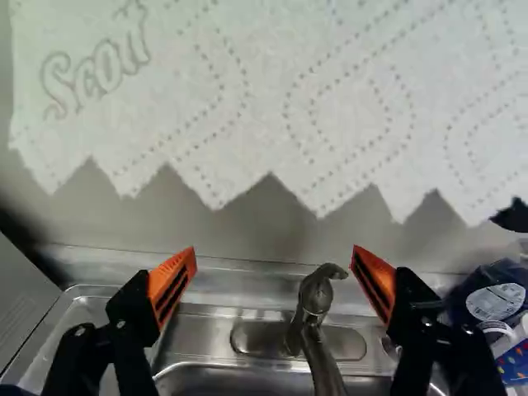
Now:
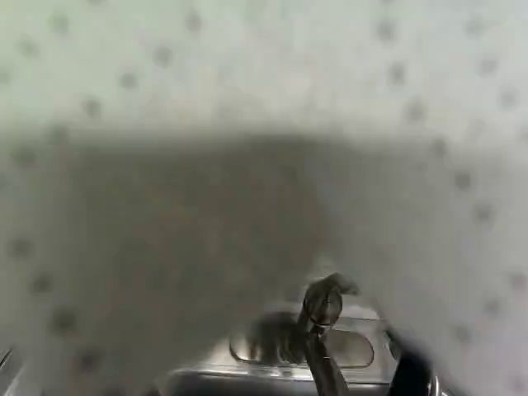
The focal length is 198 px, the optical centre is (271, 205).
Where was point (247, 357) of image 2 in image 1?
[248, 350]
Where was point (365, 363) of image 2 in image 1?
[358, 356]
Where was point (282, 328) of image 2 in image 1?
[281, 326]
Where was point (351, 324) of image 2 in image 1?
[345, 320]
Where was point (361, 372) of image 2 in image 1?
[355, 365]
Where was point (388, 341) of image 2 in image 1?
[381, 336]
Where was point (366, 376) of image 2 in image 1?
[360, 369]
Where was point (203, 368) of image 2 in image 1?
[207, 361]
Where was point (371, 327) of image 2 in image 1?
[364, 324]
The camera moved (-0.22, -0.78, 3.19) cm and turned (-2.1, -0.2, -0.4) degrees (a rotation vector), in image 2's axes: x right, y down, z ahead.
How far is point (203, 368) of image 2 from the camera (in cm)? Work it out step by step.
In image 1: (207, 361)
Lens distortion: small
Corrected for the turn = (207, 361) rotated by (2.1, 0.2, 0.4) degrees = (208, 349)
Disparity in y = 349 - 368 = -19 px
Pixels from centre = 349 - 205 = 144 px
Depth = (focal length * move down - pixels from centre * move ahead) / disparity = (198 * (-0.78) - 144 * 3.19) / (-19) = (-154.44 - 459.36) / (-19) = -613.8 / (-19) = 32.3 cm
